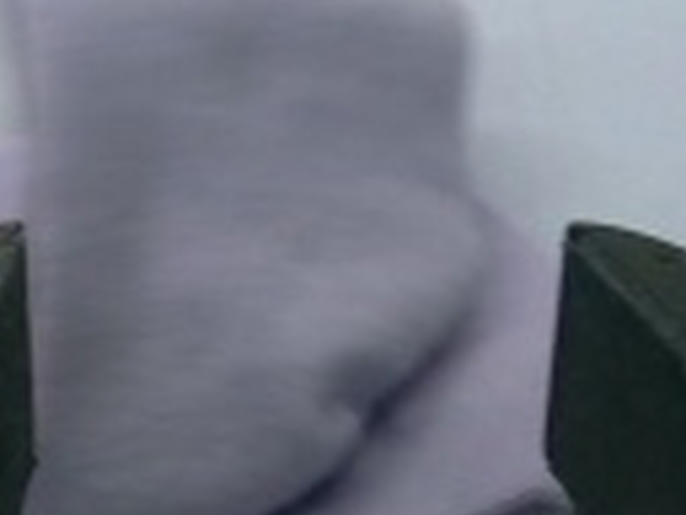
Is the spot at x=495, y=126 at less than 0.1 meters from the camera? No
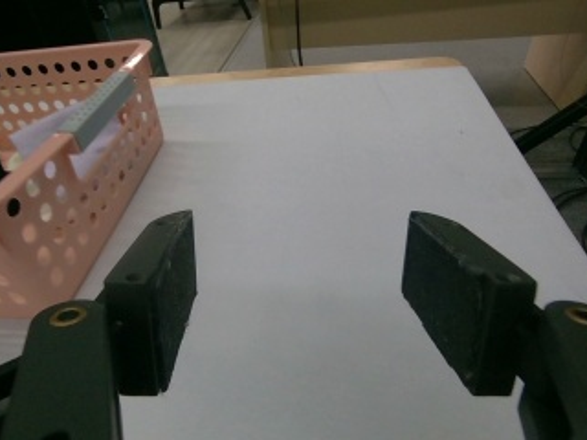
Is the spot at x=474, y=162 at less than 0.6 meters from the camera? Yes
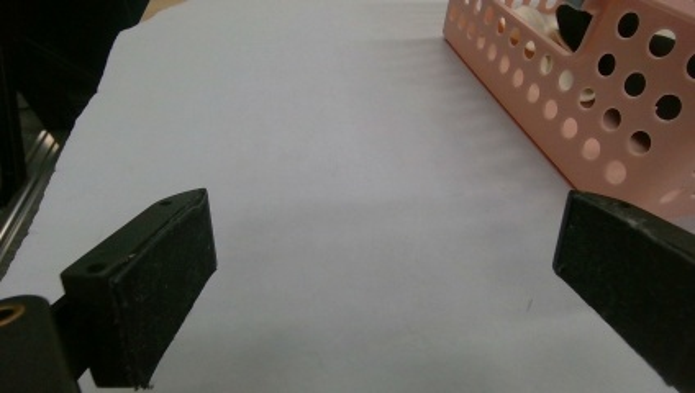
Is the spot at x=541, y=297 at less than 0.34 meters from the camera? Yes
